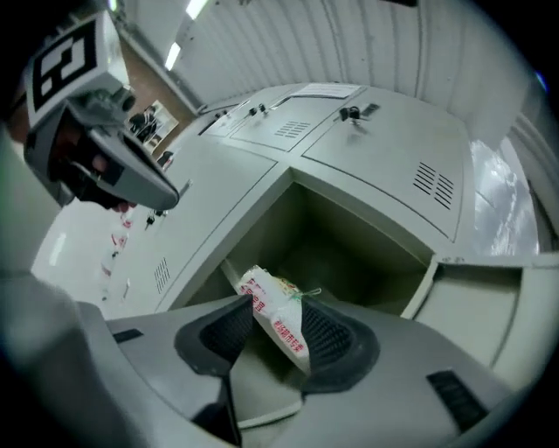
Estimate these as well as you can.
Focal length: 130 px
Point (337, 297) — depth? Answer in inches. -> 17.1 in.
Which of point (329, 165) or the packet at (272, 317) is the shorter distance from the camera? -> The packet at (272, 317).
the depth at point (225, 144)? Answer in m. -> 0.334 m.
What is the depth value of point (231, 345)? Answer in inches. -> 3.1 in.
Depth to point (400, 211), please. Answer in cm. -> 12.8 cm.
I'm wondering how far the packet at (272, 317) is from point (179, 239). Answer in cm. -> 24.8 cm.
